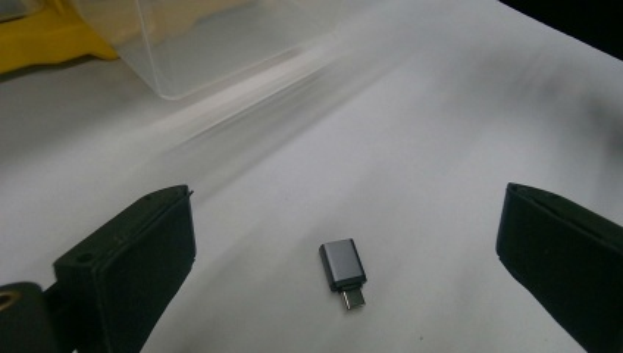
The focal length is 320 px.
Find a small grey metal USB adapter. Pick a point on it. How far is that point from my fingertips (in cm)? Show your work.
Where the fingertips would meet: at (338, 197), depth ≈ 11.4 cm
Small grey metal USB adapter: at (344, 272), depth ≈ 12.5 cm
Forward = object depth - fingertip depth = 12.5 - 11.4 = 1.1 cm
Right of the fingertips ≈ 0.3 cm
Down from the fingertips ≈ 3.0 cm
Total distance = √(forward² + right² + down²) = √(1.1² + 0.3² + 3.0²) = 3.2 cm
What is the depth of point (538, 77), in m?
0.252
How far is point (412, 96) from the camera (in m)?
0.208
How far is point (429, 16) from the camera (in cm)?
27.9
